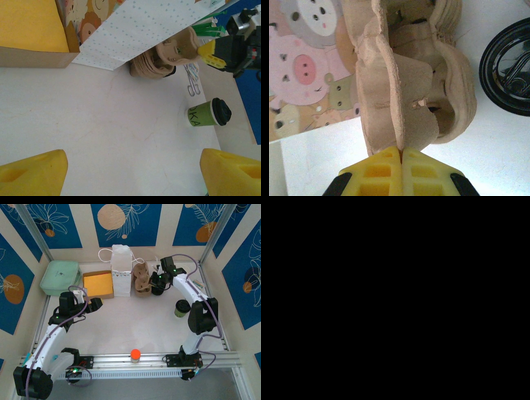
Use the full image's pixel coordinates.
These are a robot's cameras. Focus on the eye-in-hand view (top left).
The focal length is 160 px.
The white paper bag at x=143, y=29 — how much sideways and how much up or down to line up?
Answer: 1.6 centimeters right, then 6.1 centimeters up
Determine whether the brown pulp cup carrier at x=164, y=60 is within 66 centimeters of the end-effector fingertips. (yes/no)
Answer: Yes
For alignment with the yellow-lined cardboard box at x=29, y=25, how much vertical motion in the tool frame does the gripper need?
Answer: 6.7 centimeters up
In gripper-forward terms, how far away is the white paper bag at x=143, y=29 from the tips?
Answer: 19.6 centimeters
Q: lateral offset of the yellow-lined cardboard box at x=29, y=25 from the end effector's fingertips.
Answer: 16.1 centimeters left
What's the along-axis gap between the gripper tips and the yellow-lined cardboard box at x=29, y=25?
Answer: 20.1 centimeters
